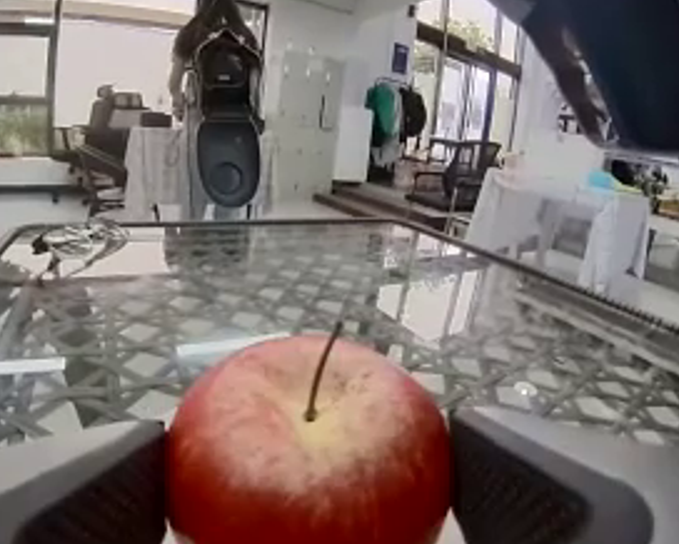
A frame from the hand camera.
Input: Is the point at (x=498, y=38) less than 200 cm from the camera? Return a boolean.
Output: false
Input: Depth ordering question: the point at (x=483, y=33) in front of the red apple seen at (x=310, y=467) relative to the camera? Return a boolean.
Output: false
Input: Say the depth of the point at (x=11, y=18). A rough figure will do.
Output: around 227 cm
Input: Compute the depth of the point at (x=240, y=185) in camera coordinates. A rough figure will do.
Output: around 158 cm
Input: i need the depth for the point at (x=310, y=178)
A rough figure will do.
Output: around 421 cm
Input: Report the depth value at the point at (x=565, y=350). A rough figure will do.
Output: around 28 cm
